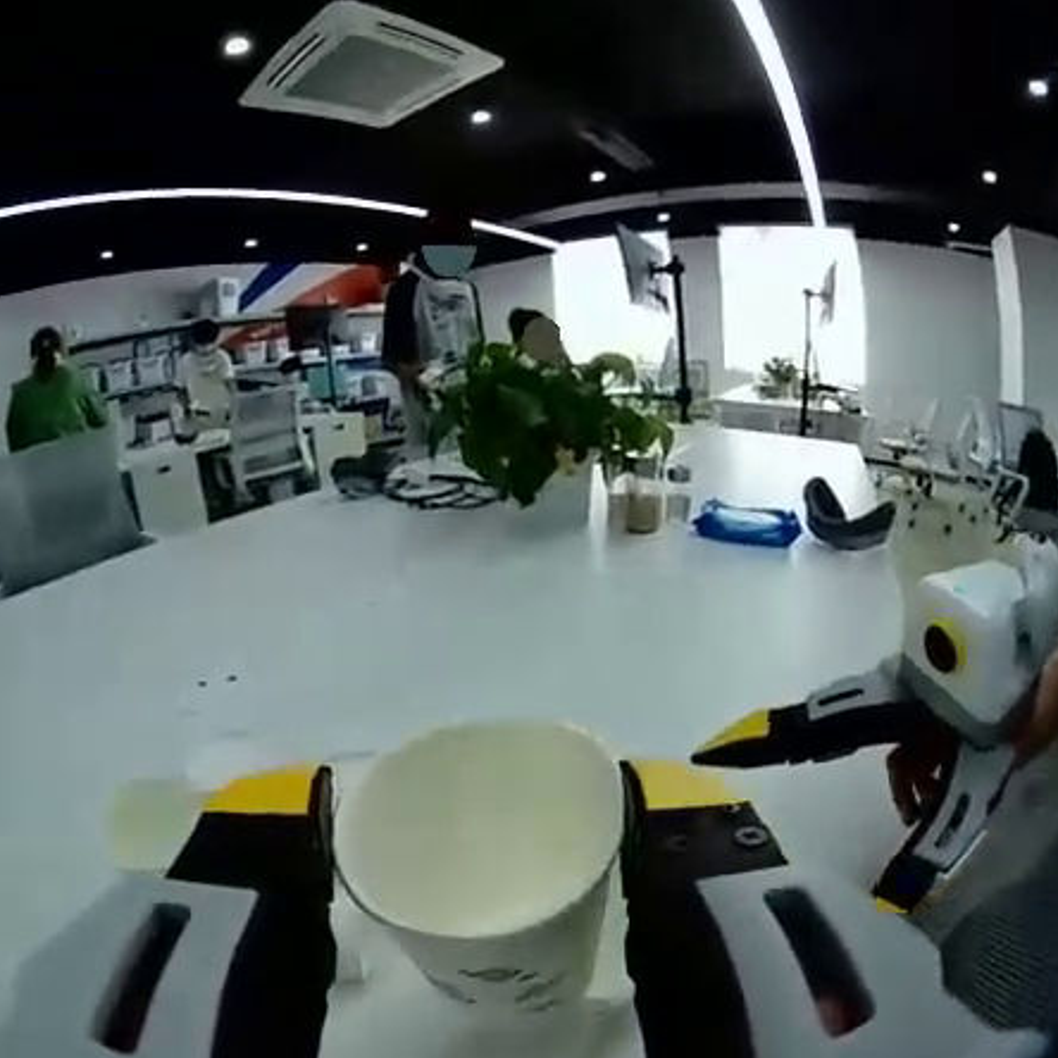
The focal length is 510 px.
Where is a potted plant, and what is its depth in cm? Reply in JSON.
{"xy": [534, 422], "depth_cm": 69.0}
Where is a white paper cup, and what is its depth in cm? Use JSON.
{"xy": [482, 830], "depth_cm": 9.3}
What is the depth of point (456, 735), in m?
0.115
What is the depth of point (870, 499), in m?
0.848
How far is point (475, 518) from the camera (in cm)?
90.4
